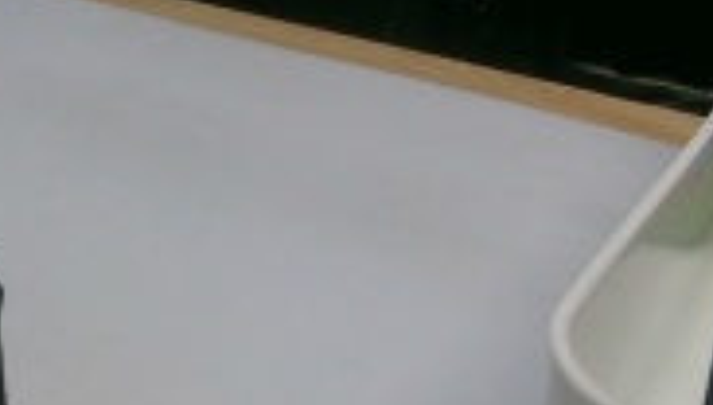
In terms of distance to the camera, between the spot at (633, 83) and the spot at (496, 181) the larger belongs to the spot at (633, 83).
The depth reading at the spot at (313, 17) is 171.1 centimeters.
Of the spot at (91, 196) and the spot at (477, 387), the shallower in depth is the spot at (477, 387).
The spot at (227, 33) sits 60.8 centimeters from the camera.
